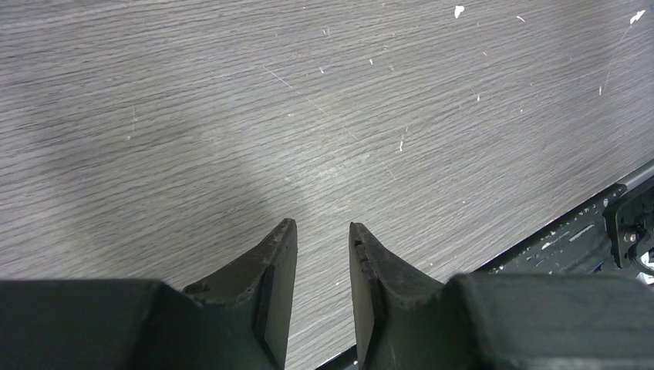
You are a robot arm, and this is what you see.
(1) Is pixel 30,169 nearer the camera than pixel 335,221, or is it the reverse?
Solution: Pixel 30,169
(2) How much distance lies between pixel 119,66 and pixel 30,169, point to point?
Solution: 0.059 m
(3) What is the true 3D distance from pixel 335,221 to pixel 207,82?
Solution: 0.106 m
(4) Estimate how far from the lens pixel 207,82 is.
Solution: 0.169 m
(5) Find which of pixel 119,66 and pixel 278,132 lies farther from the camera.
Solution: Pixel 278,132
